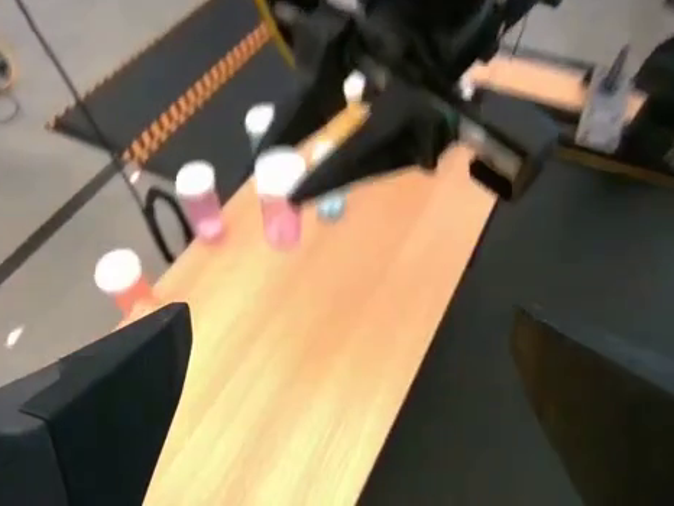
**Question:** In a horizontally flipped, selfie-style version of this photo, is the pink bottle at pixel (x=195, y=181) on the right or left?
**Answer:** Right.

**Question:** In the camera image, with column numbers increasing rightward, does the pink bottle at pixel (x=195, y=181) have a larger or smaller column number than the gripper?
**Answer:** Smaller.

